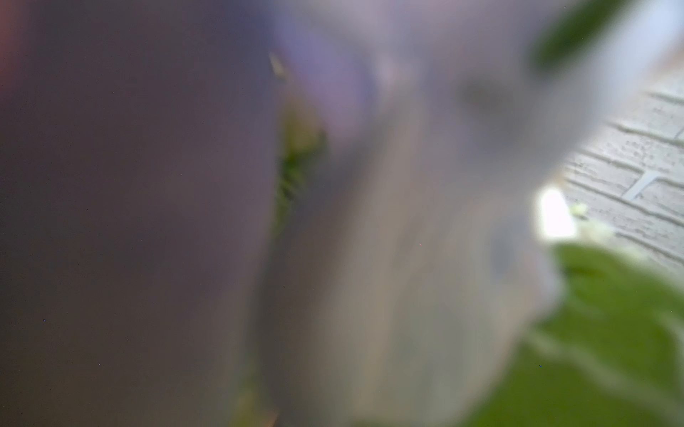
1. Guess how far point (352, 338) is from the lens. In cm, please.
Its depth is about 6.3 centimeters.
2. What distance separates point (310, 399) from point (303, 366)? In cm, please.
They're about 1.1 centimeters apart.
3. Camera-to-point (303, 366) range? In cm, please.
Looks like 5.9 centimeters.
4. Tell me how far into the scene point (316, 338) sits, measured from the camera. In cm, please.
Roughly 6.0 centimeters from the viewpoint.
5. What's the z-distance of point (361, 362) from the camera? In cm, please.
6.3 centimeters, roughly.
